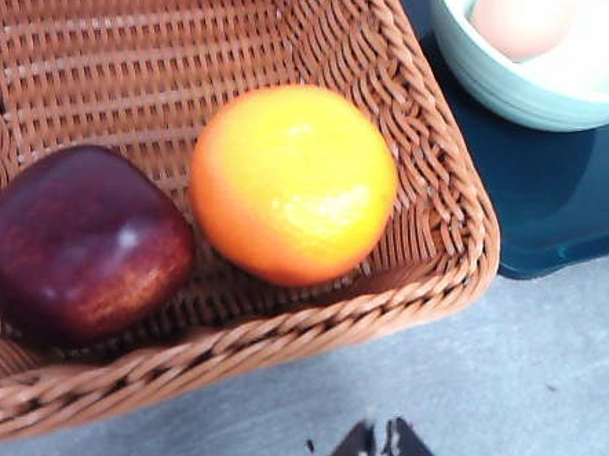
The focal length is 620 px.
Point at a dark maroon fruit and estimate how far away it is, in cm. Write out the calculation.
Pixel: (83, 248)
Opposite edges: (10, 320), (149, 180)
Apparent size = √((149 − 10)² + (320 − 180)²) = 197 px
Real size ≈ 6.0 cm
Depth = focal length × real size / apparent size = 620 × 6.0 / 197 = 18.9 cm
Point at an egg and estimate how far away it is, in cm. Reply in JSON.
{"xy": [524, 14], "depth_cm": 33.3}
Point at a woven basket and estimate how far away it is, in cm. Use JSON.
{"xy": [119, 58], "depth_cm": 28.4}
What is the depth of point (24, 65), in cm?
27.3
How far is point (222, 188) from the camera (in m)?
0.215
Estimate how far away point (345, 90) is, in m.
0.280
